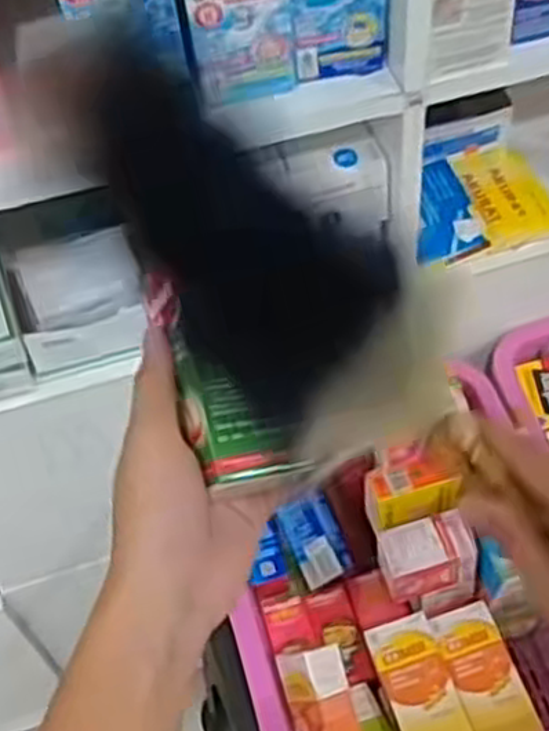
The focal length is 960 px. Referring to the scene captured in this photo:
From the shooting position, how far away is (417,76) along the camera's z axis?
29.42 inches

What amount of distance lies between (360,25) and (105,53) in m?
0.42

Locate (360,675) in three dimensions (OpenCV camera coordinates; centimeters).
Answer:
(8.0, 28.7, 86.5)

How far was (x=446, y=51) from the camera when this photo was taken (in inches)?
29.01

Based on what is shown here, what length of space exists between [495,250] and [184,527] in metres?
0.63

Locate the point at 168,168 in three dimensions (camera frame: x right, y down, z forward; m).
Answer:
(-0.039, -0.074, 0.381)

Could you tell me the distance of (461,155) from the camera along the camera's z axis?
984mm

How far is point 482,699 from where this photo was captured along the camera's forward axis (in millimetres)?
827

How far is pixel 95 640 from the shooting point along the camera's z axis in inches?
13.96

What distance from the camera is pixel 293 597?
0.91 metres

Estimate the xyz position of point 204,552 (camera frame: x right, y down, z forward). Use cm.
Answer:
(-2.7, 7.4, 38.0)

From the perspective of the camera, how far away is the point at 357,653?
878mm

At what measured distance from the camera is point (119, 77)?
36.7 cm

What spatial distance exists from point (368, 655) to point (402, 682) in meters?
0.04

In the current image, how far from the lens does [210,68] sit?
72.8 cm
